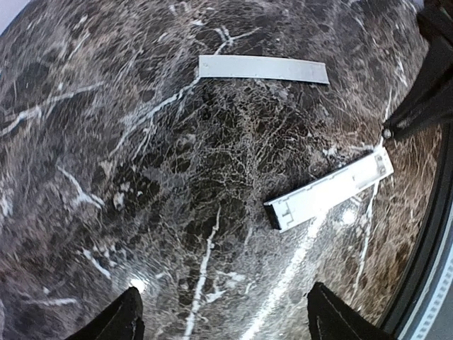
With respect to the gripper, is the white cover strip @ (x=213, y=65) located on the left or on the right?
left
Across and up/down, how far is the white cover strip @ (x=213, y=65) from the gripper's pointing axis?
1 centimetre to the left and 9 centimetres up
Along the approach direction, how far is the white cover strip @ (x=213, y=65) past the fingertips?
about 21 centimetres
